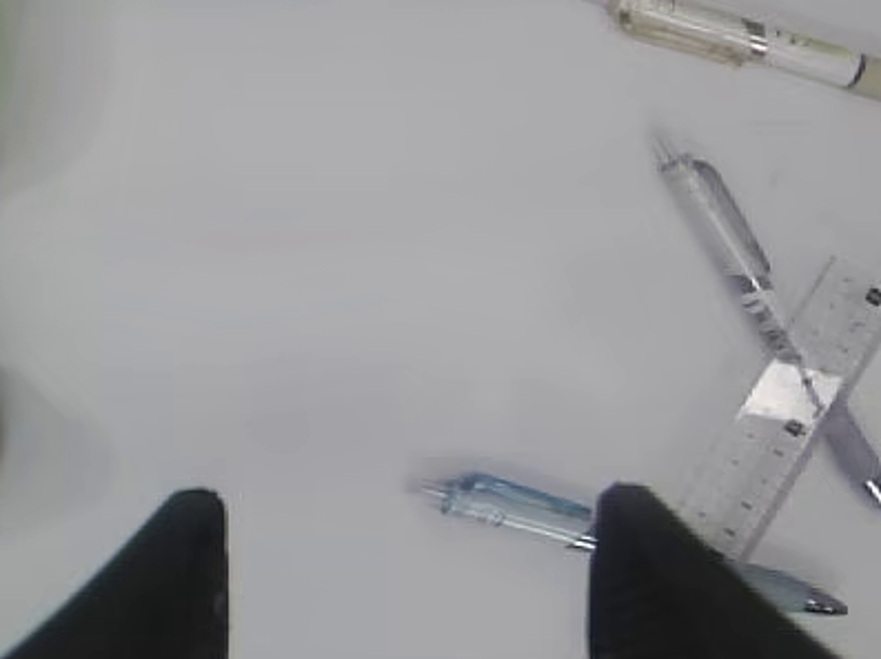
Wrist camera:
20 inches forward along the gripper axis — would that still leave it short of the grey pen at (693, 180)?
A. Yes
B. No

B

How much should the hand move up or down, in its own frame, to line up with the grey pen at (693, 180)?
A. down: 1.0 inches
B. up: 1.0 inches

A

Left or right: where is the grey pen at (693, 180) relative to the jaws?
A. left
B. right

B

